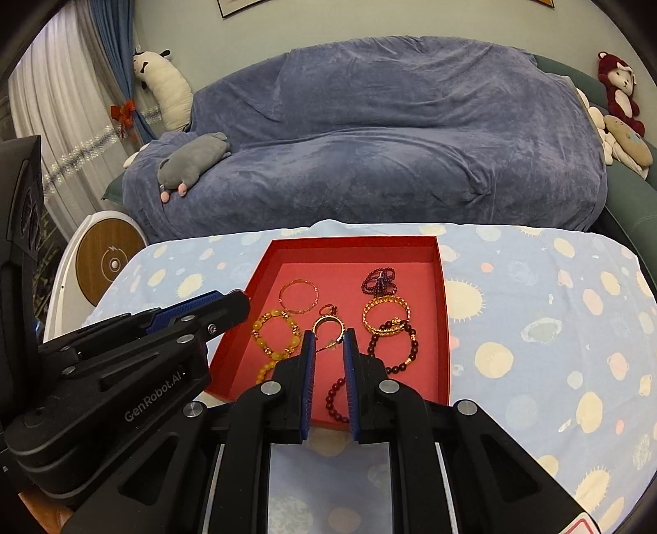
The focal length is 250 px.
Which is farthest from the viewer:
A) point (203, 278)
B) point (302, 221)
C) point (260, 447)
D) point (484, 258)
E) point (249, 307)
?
point (302, 221)

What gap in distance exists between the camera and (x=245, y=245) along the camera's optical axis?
478 mm

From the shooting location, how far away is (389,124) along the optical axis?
946 millimetres

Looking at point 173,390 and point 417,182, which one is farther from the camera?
point 417,182

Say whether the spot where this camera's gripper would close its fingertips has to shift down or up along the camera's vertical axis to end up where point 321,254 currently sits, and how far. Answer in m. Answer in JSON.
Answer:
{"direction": "up", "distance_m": 0.069}

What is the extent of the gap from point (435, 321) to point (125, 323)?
295 millimetres

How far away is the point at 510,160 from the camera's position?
631mm

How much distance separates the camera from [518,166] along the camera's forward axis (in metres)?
0.620

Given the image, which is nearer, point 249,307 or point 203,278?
point 249,307

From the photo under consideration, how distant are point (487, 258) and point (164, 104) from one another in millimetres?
2032

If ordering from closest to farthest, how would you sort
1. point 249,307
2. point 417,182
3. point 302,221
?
point 249,307 < point 417,182 < point 302,221

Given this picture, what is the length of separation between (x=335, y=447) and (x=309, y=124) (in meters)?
1.231

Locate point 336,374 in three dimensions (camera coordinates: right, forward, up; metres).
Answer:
(0.007, 0.264, -0.106)

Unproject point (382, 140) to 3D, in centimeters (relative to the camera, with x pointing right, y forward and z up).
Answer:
(19.4, 82.6, 49.8)

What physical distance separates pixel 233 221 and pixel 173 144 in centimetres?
76.9

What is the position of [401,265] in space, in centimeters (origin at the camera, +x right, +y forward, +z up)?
(10.2, 35.3, 1.5)

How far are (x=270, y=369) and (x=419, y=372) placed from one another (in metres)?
0.168

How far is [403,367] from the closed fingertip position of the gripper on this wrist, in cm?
15.0

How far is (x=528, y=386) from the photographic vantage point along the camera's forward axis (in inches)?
7.58

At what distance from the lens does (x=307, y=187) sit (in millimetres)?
822

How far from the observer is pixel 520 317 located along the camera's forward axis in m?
0.250

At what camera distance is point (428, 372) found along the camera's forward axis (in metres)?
0.239

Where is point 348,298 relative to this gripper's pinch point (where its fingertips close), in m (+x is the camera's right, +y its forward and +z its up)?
(0.023, 0.206, 0.008)

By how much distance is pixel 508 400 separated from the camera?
191 millimetres

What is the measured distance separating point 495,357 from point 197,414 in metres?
0.283

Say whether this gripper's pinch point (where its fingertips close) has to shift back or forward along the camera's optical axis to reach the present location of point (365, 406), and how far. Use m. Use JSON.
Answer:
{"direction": "back", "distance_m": 0.059}
